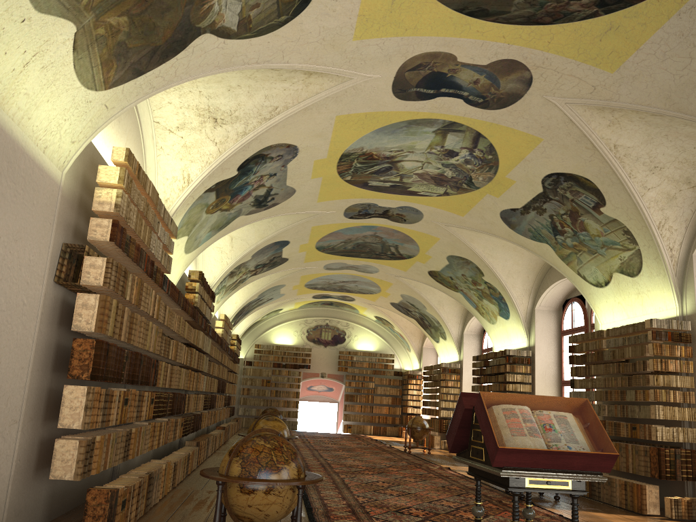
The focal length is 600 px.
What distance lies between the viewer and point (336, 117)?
38.6ft

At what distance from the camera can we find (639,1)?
818 cm

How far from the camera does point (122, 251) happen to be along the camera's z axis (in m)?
8.00

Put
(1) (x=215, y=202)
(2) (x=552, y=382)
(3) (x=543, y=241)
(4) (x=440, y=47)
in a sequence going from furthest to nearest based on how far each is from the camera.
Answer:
(2) (x=552, y=382)
(3) (x=543, y=241)
(1) (x=215, y=202)
(4) (x=440, y=47)

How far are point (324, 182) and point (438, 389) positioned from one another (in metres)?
15.4

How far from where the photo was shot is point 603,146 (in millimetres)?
11577

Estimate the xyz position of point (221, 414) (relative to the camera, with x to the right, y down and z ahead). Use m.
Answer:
(-5.22, 5.81, 24.80)

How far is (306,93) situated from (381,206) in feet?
24.5

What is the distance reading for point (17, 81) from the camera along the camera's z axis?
5.55m

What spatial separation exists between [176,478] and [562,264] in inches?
436

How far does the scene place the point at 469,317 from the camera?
89.7 feet

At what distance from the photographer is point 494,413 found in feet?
20.7

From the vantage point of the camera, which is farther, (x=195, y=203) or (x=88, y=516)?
(x=195, y=203)

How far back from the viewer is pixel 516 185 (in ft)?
47.2

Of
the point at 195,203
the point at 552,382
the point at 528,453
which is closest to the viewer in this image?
the point at 528,453

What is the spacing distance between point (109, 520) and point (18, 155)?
4.10 metres

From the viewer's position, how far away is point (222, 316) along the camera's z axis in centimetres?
2301

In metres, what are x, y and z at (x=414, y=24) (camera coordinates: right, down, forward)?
(1.00, -3.75, 9.10)

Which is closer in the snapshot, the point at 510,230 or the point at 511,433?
the point at 511,433

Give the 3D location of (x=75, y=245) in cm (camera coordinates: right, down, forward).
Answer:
(-341, -35, 753)

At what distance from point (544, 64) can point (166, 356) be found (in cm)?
856

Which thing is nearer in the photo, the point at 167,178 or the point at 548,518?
the point at 548,518

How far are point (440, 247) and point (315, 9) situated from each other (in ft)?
42.8
